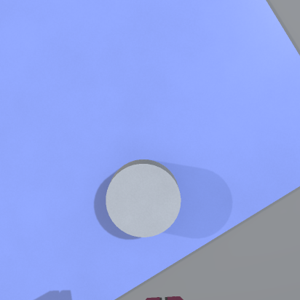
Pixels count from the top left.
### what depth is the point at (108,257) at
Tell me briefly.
The distance between the lens and the point at (108,257) is 26.3 cm.

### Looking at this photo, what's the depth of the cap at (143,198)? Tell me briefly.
Seen from the camera, the cap at (143,198) lies at a depth of 24.3 cm.

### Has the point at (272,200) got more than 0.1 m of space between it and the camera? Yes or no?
Yes.

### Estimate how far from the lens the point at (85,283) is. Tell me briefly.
From where the picture was taken, the point at (85,283) is about 26.5 cm away.

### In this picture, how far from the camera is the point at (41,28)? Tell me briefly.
The distance from the camera to the point at (41,28) is 24.8 cm.

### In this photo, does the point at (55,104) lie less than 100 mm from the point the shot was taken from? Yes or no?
No.

